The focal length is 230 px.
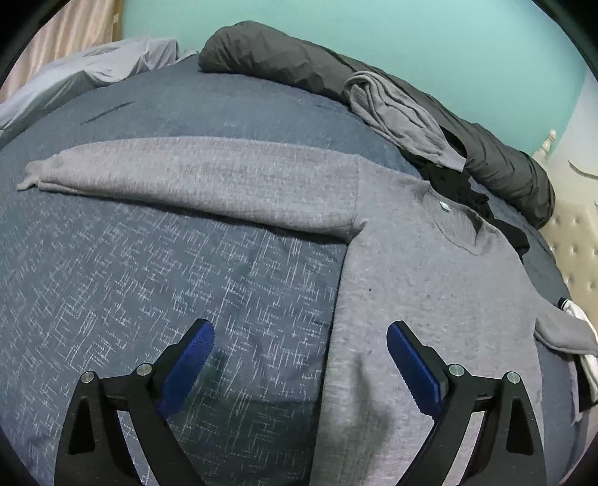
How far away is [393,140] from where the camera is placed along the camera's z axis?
567 millimetres

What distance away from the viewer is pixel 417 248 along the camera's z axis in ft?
0.902

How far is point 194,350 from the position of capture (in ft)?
0.282

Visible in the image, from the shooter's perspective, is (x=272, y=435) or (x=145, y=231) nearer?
(x=272, y=435)

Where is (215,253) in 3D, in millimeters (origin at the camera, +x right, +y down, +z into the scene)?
(-74, -1, 192)

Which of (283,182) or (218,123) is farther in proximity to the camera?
(218,123)

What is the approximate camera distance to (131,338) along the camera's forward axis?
0.416ft

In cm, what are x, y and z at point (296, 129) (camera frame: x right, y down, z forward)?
(-0.6, -24.9, 41.1)

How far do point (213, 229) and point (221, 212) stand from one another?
0.018 m

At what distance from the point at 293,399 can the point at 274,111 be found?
534 mm

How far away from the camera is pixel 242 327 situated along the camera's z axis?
16.5 cm

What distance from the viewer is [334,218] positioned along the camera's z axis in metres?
0.223

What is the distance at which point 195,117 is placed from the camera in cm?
35.1

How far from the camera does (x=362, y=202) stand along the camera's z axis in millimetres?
288

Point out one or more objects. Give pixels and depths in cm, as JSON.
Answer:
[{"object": "bed", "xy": [150, 280], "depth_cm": 15.8}]

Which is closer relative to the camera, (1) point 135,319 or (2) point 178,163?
(1) point 135,319

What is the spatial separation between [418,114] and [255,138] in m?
0.591

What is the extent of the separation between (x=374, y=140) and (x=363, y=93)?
0.640 feet
